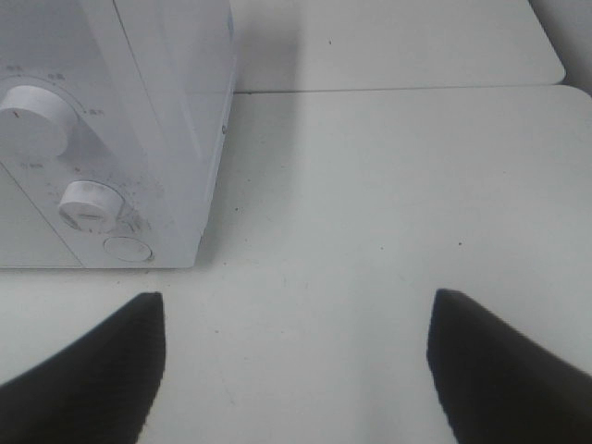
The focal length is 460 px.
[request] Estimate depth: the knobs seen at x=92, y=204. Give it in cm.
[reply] Looks like 29.1 cm.
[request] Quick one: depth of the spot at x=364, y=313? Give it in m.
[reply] 0.367 m.
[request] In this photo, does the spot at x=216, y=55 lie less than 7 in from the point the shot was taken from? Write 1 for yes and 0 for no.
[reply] 0
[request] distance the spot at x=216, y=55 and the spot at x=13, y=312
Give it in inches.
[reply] I get 11.4 in.
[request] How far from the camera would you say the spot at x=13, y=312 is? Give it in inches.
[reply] 15.1 in.
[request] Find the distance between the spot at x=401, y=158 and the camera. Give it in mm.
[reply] It's roughly 474 mm from the lens.
